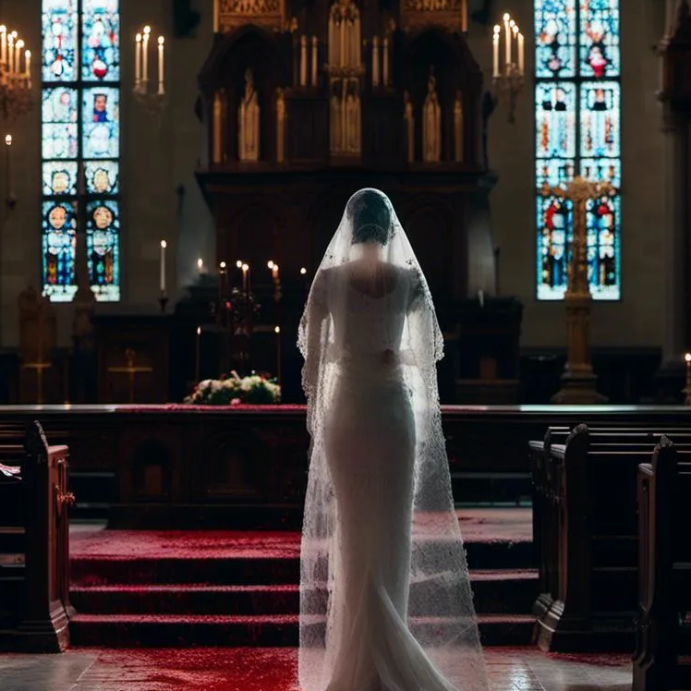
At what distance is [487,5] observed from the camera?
25.1m

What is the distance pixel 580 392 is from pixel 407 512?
13.1 meters

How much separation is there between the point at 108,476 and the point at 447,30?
8692mm

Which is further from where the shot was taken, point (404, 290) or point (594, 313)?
point (594, 313)

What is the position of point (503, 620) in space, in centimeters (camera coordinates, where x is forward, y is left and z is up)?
(954, -86, -150)

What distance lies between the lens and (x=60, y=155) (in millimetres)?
25370

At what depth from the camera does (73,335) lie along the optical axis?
23.1 metres

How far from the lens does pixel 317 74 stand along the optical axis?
21.5m

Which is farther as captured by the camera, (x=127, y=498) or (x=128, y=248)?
(x=128, y=248)

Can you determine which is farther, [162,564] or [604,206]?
[604,206]

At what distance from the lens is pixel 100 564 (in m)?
10.1

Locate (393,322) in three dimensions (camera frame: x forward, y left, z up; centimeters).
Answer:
(712, -20, 9)

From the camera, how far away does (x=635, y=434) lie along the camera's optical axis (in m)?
10.4

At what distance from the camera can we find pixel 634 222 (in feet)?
82.3

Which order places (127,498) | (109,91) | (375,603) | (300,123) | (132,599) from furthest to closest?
(109,91) > (300,123) > (127,498) > (132,599) > (375,603)

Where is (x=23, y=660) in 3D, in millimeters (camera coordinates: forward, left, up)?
(8786, 1635, -1597)

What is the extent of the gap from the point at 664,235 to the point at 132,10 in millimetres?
8277

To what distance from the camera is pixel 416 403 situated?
24.2ft

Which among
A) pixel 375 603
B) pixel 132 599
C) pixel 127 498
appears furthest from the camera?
pixel 127 498

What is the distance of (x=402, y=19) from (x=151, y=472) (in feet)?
35.0

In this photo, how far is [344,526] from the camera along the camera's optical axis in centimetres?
716

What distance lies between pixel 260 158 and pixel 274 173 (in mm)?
275

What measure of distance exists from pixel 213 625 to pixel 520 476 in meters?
6.15
